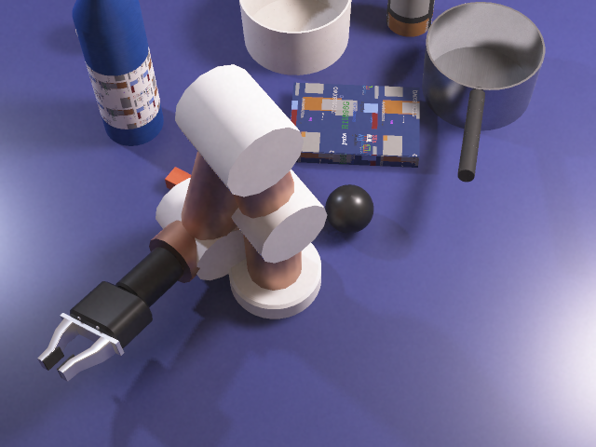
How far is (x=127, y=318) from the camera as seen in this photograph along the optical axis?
1165 mm

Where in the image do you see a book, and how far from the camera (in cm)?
(357,124), 143.7 cm

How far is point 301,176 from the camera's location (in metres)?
1.42

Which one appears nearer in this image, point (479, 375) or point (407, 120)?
point (479, 375)

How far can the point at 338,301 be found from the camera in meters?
1.31

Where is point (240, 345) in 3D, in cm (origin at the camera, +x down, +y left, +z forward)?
(15.8, 7.4, 127.7)

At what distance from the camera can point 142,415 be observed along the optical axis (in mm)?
1228

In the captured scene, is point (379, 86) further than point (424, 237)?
Yes

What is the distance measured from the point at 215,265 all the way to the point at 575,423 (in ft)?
1.60

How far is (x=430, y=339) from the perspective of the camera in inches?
50.30

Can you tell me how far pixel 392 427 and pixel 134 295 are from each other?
353 mm

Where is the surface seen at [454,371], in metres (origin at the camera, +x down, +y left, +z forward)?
(0.187, -0.199, 1.253)

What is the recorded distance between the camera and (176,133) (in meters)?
1.47

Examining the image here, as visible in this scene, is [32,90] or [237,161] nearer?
[237,161]

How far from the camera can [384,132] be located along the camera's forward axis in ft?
4.68

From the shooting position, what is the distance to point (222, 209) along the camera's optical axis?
113.6 centimetres

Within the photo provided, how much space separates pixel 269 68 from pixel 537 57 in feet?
1.32

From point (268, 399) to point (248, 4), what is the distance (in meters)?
0.65
